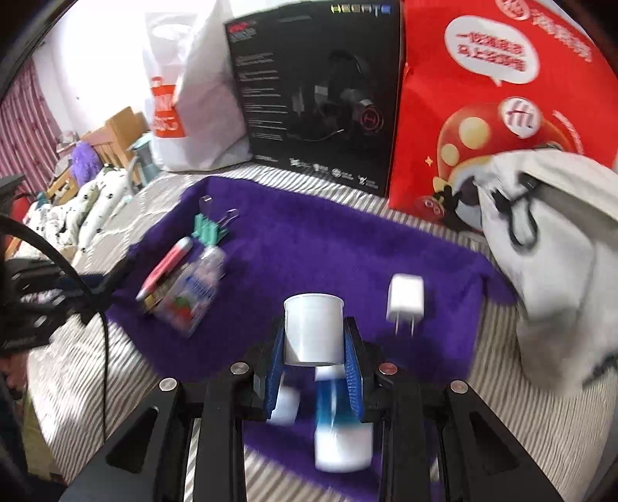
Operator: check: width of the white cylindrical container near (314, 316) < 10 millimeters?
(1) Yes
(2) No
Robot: 2
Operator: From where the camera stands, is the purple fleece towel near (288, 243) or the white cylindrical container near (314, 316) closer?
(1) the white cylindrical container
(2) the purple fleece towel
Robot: 1
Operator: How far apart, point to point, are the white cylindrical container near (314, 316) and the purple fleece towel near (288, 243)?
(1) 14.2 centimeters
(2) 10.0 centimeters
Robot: 1
